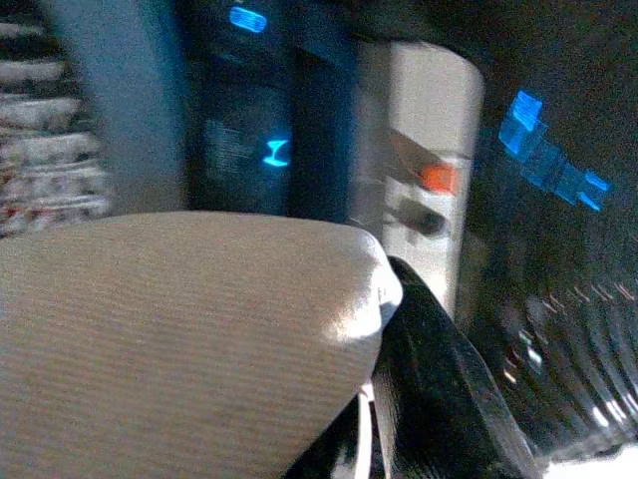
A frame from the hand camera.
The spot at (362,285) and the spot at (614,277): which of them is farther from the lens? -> the spot at (614,277)
